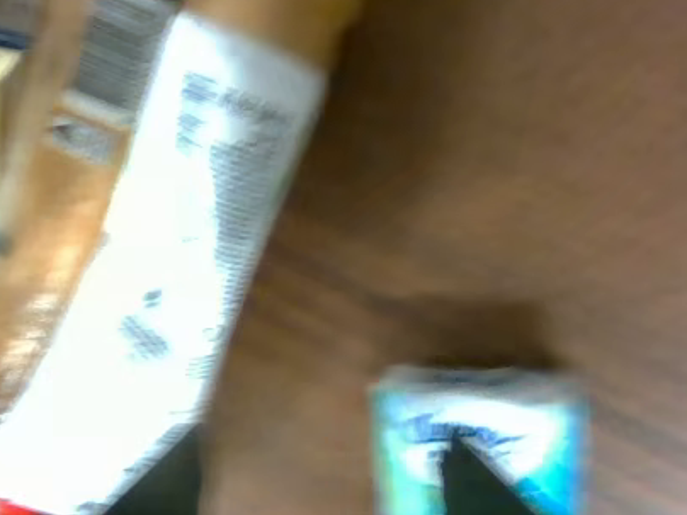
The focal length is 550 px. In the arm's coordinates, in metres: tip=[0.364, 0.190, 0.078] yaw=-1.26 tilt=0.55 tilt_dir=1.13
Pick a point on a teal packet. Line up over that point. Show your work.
Teal packet: at (512, 412)
Going straight down, the gripper lands at: (435, 347)
Offset right in the picture ≈ 0.027 m
Offset up in the picture ≈ -0.009 m
Picture right, in the arm's axes = (cos(yaw), sin(yaw)) = (cos(-1.26), sin(-1.26)) = (0.306, -0.952)
Picture up, in the arm's axes = (-sin(yaw), cos(yaw)) = (0.952, 0.306)
Move = offset right × picture right + offset up × picture up = 0.027 × (0.306, -0.952) + (-0.009) × (0.952, 0.306) = (0.000, -0.028) m
Goal = tip + move = (0.364, 0.190) + (0.000, -0.028) = (0.364, 0.162) m
Length of the move = √(0.000² + (-0.028)²) = 0.028 m
Lined up before the move (within 0.02 m)? 0.028 ≥ 0.02, so no
